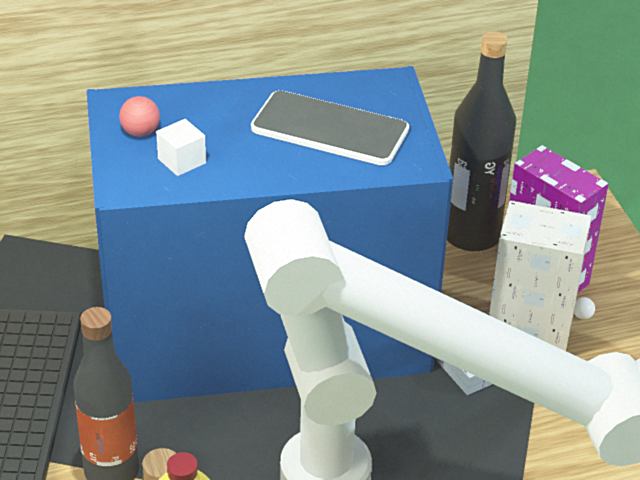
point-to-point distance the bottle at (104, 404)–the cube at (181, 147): 0.9 feet
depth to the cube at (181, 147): 5.1 feet
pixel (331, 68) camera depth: 7.1 feet
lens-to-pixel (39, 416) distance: 5.6 feet
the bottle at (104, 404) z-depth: 5.1 feet
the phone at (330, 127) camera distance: 5.4 feet
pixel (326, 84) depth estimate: 5.6 feet
